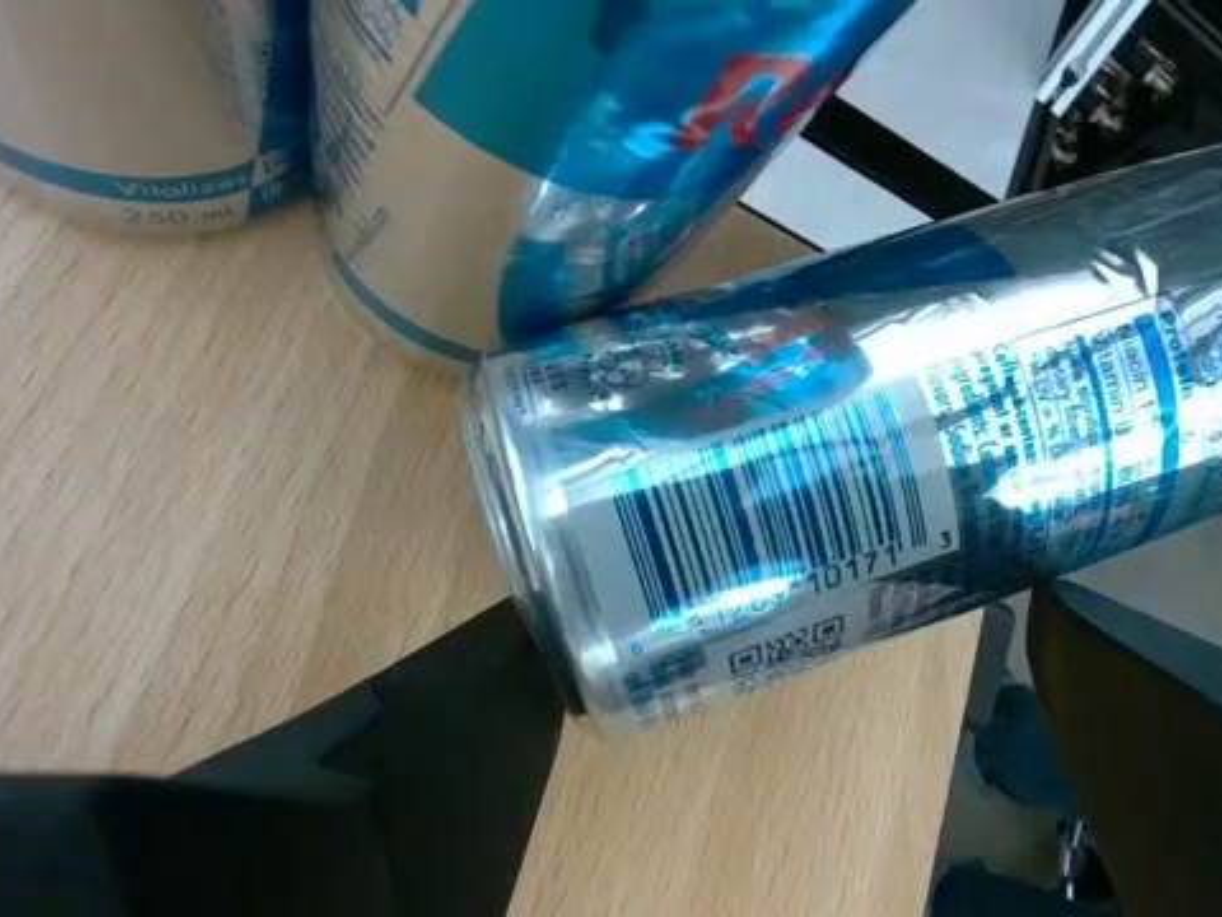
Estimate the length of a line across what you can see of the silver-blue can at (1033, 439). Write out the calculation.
Actual span ≈ 4.4 cm
Edges: (960, 219), (1077, 570)
Apparent span = √((1077 - 960)² + (570 - 219)²) = 370 px
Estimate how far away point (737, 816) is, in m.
0.136
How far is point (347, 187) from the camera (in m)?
0.090
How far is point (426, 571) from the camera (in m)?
0.124
